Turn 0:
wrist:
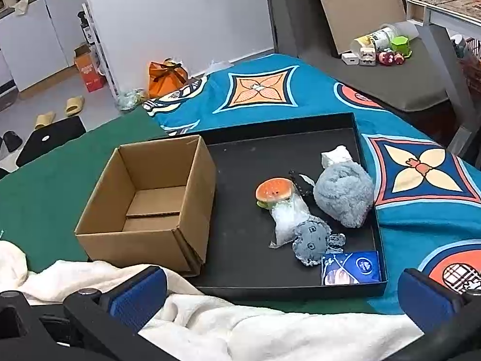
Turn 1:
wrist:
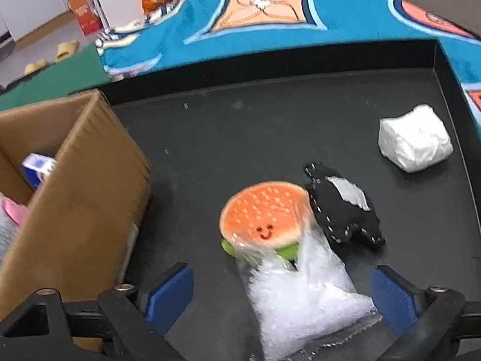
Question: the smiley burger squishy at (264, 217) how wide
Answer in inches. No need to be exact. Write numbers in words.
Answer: Two inches.

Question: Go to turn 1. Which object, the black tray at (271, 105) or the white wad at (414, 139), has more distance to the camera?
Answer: The black tray.

